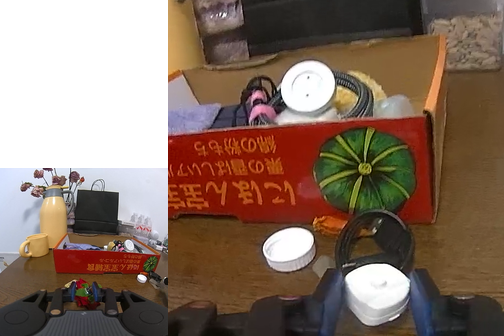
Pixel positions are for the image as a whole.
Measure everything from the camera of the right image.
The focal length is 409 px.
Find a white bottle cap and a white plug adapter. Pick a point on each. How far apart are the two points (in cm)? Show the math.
White bottle cap: at (290, 250), depth ≈ 22.2 cm
White plug adapter: at (378, 295), depth ≈ 12.9 cm
Offset in the image plane ≈ 4.9 cm
Depth offset = 22.2 - 12.9 = 9.3 cm
Straight-line distance = √(offset in the image plane² + depth offset²) = √(4.9² + 9.3²) = 10.5 cm
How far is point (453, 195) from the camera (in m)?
0.27
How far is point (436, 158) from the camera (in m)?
0.24
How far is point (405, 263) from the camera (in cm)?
19.7
